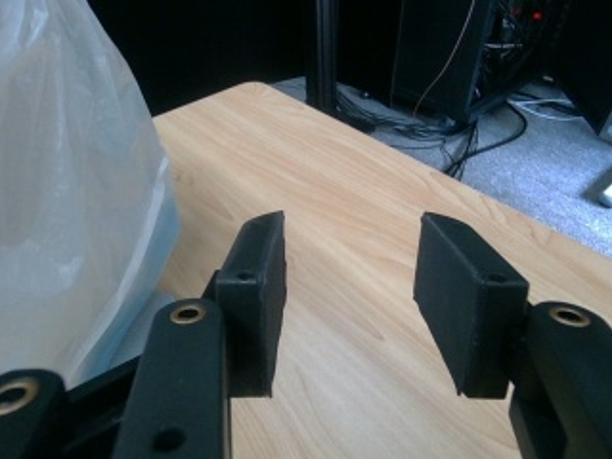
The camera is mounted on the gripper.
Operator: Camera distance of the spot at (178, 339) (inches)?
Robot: 2.5 inches.
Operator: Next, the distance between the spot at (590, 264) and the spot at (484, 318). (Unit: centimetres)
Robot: They're about 31.8 centimetres apart.
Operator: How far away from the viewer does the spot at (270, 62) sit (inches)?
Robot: 59.8 inches, roughly.
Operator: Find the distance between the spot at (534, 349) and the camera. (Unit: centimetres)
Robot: Close to 6.6 centimetres.
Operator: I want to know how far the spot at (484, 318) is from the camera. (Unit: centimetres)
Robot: The spot at (484, 318) sits about 7.4 centimetres away.
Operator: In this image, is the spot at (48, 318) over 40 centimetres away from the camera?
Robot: No.
